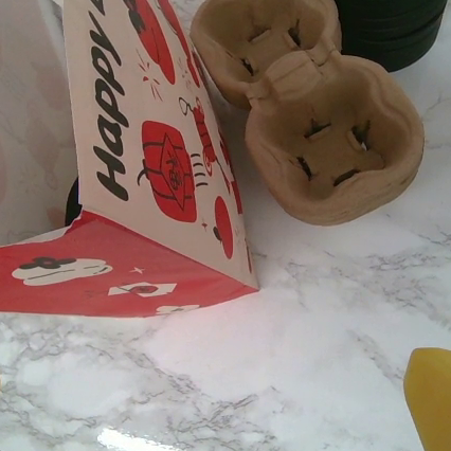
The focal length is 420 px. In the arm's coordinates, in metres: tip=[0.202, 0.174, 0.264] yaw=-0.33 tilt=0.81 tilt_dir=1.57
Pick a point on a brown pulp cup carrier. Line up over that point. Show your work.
Brown pulp cup carrier: pixel (326, 129)
Going straight down, the gripper lands at: (309, 352)
Offset right in the picture ≈ 0.030 m
Offset up in the picture ≈ 0.162 m
Picture right, in the arm's axes = (cos(yaw), sin(yaw)) = (cos(-0.33), sin(-0.33)) = (0.946, -0.324)
Picture up, in the arm's axes = (-sin(yaw), cos(yaw)) = (0.324, 0.946)
Move = offset right * picture right + offset up * picture up = 0.030 * (0.946, -0.324) + 0.162 * (0.324, 0.946) = (0.081, 0.144) m
Target = tip + move = (0.202, 0.174) + (0.081, 0.144) = (0.283, 0.318) m
Distance to move = sqrt(0.081^2 + 0.144^2) = 0.165 m
Lined up before the move (within 0.02 m)? 0.165 >= 0.02, so no
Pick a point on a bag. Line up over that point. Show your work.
Bag: pixel (146, 264)
Going straight down, the gripper lands at: (309, 352)
Offset right in the picture ≈ -0.048 m
Offset up in the picture ≈ 0.039 m
Picture right, in the arm's axes = (cos(yaw), sin(yaw)) = (cos(-0.33), sin(-0.33)) = (0.946, -0.324)
Picture up, in the arm's axes = (-sin(yaw), cos(yaw)) = (0.324, 0.946)
Move = offset right * picture right + offset up * picture up = -0.048 * (0.946, -0.324) + 0.039 * (0.324, 0.946) = (-0.033, 0.052) m
Target = tip + move = (0.202, 0.174) + (-0.033, 0.052) = (0.169, 0.226) m
Distance to move = sqrt((-0.033)^2 + 0.052^2) = 0.062 m
Lined up before the move (within 0.02 m)? 0.062 >= 0.02, so no
